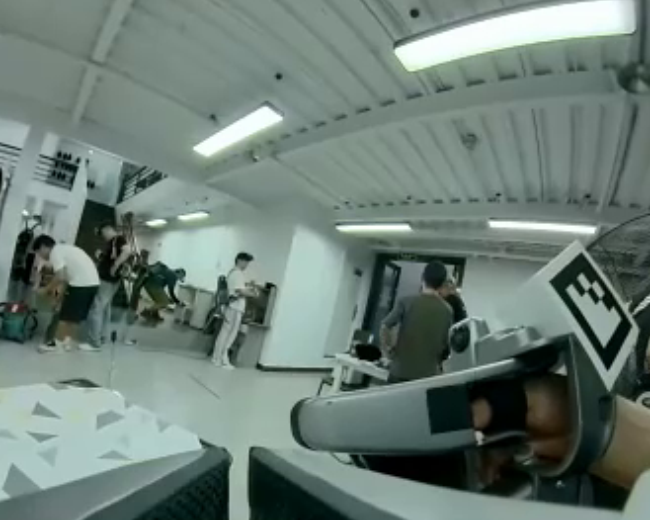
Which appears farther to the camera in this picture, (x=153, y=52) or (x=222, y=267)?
(x=222, y=267)

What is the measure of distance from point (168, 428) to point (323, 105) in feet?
9.252

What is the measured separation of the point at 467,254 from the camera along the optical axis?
205.11 inches

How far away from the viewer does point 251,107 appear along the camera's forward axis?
2.834m

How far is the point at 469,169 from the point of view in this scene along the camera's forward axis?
323.9cm

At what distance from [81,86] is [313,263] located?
4004 millimetres

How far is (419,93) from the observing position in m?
2.344

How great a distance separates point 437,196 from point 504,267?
2.081 meters

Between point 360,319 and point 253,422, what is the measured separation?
3.651 m

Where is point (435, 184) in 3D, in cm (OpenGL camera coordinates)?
(137.1, 92.2, -375.5)

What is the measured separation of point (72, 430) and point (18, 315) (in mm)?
3174

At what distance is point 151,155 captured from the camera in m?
3.752

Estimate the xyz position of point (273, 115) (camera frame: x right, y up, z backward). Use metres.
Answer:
(-0.357, 1.149, -2.261)

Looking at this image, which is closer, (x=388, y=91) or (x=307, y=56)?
(x=307, y=56)

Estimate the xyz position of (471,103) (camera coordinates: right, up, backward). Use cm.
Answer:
(110.2, 113.0, -210.9)

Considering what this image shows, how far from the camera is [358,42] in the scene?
194.3cm

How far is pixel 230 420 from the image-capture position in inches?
90.31

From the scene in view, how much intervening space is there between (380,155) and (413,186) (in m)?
0.790

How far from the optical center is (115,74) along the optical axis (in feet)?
6.858

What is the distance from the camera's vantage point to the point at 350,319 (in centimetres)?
573.9

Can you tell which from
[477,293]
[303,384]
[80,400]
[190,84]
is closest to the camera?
[80,400]

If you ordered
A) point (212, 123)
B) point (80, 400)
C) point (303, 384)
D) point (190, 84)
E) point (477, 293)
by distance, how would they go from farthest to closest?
point (477, 293) → point (303, 384) → point (212, 123) → point (190, 84) → point (80, 400)

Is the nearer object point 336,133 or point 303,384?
point 336,133
